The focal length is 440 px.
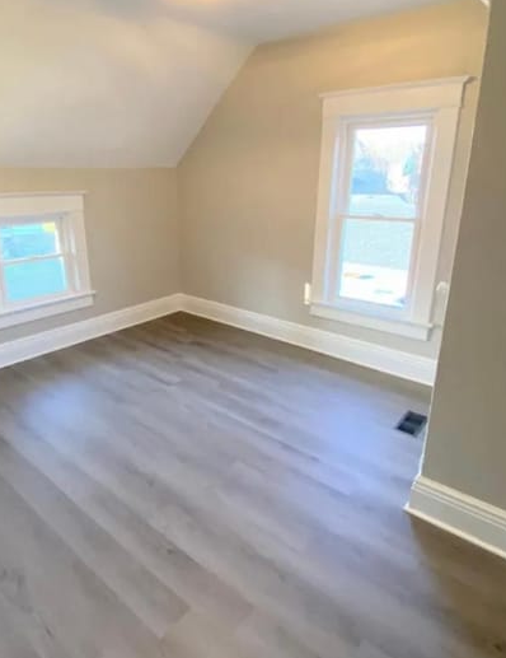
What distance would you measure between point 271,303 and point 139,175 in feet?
5.40

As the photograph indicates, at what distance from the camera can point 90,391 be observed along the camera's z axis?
2.86m

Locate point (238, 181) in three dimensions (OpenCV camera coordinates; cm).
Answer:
(-14, -127, 365)

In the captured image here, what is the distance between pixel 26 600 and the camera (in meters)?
1.53

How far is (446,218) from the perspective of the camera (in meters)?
2.83

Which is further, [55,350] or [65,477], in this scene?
[55,350]

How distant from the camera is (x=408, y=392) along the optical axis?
307 centimetres

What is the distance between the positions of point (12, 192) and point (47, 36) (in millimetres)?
1184

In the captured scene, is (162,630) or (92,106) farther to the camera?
(92,106)

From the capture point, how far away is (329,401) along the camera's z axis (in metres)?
2.90

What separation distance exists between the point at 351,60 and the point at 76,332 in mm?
2906

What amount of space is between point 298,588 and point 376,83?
2.81 meters

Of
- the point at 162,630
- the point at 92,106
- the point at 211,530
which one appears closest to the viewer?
the point at 162,630

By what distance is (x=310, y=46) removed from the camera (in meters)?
2.92

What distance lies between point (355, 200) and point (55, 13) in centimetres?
221

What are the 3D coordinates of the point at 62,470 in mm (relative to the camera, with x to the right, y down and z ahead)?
(-948, 687, 2126)

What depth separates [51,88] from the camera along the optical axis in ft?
8.04

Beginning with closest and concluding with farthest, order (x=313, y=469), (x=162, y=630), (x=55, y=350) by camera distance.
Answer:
(x=162, y=630) → (x=313, y=469) → (x=55, y=350)

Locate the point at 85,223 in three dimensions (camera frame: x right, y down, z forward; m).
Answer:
(-1.39, -0.88, 3.41)

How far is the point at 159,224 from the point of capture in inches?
159

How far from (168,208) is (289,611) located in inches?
134

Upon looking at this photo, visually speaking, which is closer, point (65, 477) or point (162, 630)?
point (162, 630)

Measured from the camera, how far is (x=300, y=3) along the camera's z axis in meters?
2.27
